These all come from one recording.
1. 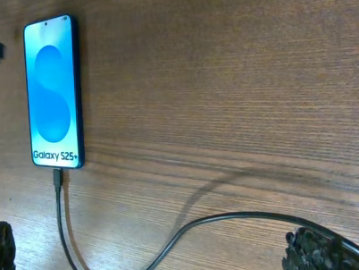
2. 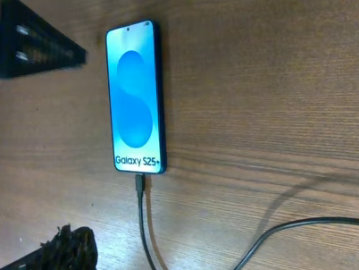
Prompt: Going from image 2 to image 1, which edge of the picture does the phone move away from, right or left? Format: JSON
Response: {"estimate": "right"}

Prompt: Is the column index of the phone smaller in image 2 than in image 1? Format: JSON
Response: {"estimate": "no"}

